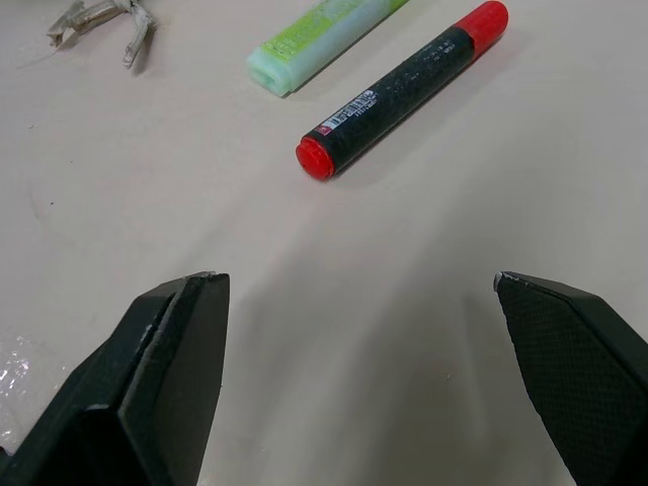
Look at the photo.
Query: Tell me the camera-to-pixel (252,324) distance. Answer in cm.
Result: Pixel (252,324) sits about 12.7 centimeters away.
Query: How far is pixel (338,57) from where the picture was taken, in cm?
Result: It's roughly 18.0 centimeters from the lens.
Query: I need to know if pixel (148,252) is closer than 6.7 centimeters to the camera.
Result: No.
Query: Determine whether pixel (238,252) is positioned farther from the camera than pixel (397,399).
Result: Yes.
